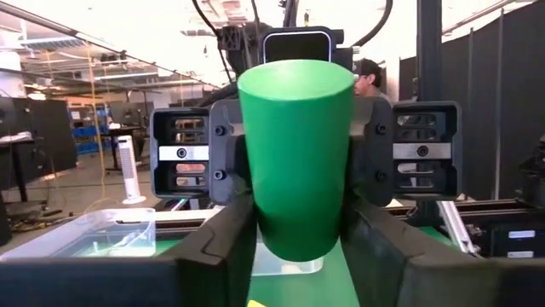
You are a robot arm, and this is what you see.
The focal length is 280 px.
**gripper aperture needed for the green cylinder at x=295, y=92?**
2.8 cm

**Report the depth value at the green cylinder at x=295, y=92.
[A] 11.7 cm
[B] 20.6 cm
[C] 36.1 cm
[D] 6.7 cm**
[D] 6.7 cm

